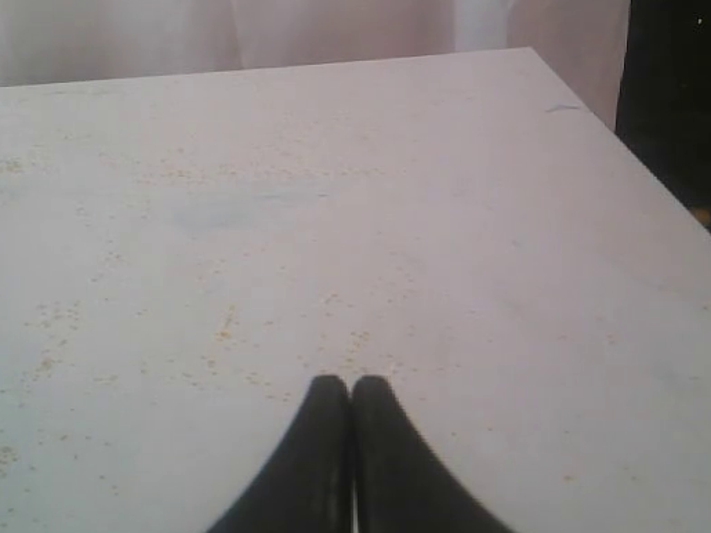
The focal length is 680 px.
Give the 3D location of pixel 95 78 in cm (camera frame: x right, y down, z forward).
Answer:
(-28.5, -20.7, 74.0)

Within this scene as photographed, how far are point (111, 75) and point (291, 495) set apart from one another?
74.7 cm

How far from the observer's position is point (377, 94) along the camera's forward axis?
620 millimetres

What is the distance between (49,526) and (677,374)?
28.9 centimetres

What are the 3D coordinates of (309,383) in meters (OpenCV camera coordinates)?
(-0.023, 0.058, 0.339)

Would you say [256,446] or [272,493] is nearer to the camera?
[272,493]

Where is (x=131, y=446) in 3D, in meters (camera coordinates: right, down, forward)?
(-0.102, 0.082, 0.312)

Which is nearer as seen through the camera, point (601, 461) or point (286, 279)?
point (601, 461)

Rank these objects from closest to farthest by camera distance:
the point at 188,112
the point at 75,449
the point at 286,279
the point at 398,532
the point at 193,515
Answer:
1. the point at 398,532
2. the point at 193,515
3. the point at 75,449
4. the point at 286,279
5. the point at 188,112

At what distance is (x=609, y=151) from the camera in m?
0.52

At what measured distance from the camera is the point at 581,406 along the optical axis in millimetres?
319

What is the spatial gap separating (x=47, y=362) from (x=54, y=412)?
3.8cm

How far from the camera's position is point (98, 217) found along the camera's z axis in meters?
0.47

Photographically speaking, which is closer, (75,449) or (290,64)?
(75,449)

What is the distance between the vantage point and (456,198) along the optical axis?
1.542 ft

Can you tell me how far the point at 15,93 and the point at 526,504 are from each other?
2.028 ft

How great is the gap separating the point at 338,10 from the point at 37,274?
44.9 centimetres

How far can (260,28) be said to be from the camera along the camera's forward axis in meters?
0.73

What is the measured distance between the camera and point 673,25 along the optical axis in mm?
1135

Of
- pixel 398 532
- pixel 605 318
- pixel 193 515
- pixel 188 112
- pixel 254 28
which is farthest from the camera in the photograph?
pixel 254 28

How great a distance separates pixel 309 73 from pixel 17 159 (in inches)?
11.02

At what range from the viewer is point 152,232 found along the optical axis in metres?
0.45

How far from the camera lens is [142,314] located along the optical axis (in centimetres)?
38.5
